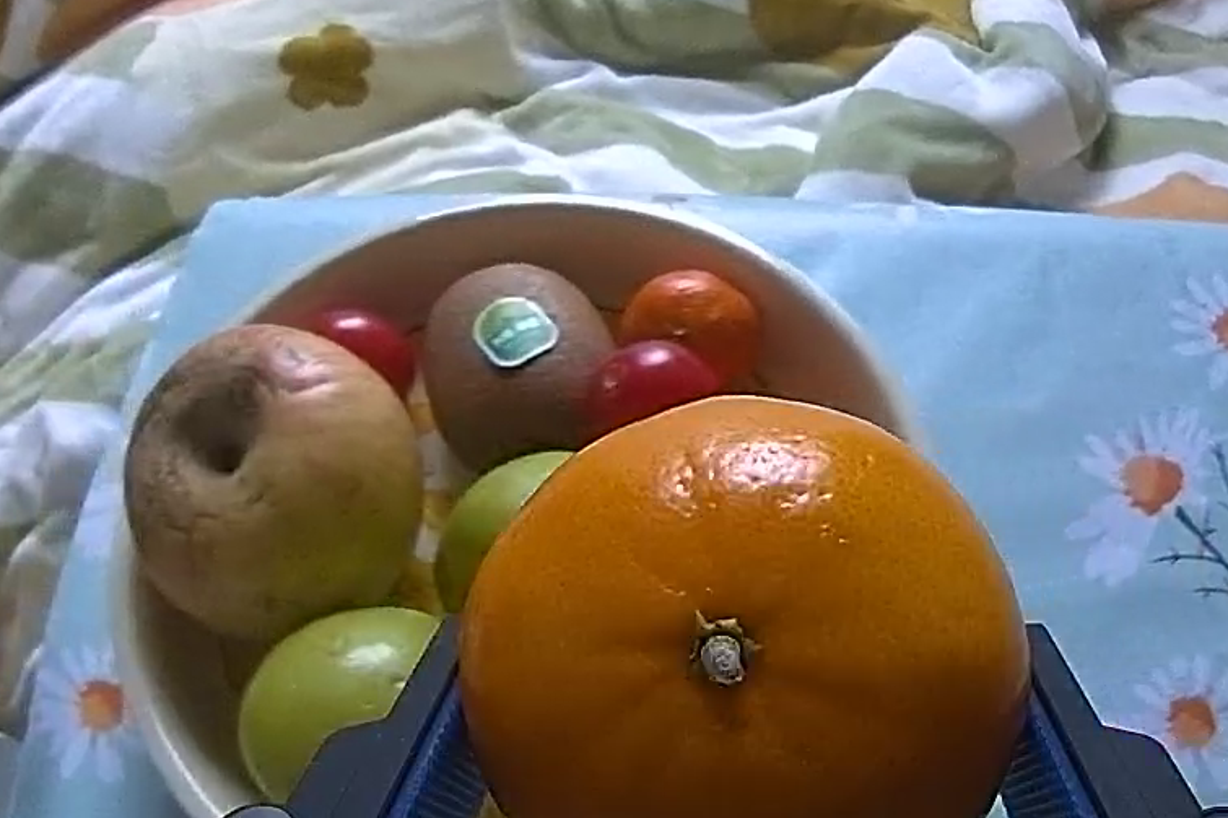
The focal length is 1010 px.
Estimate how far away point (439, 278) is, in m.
0.272
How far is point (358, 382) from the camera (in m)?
0.202
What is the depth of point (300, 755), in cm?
16.2
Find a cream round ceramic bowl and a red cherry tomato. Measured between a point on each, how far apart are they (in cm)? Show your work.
Cream round ceramic bowl: pixel (605, 249), depth: about 27.5 cm
Red cherry tomato: pixel (641, 381), depth: about 22.5 cm
Offset in the image plane: about 4.0 cm
Depth offset = 27.5 - 22.5 = 5.0 cm
Straight-line distance = sqrt(offset in the image plane^2 + depth offset^2) = sqrt(4.0^2 + 5.0^2) = 6.4 cm
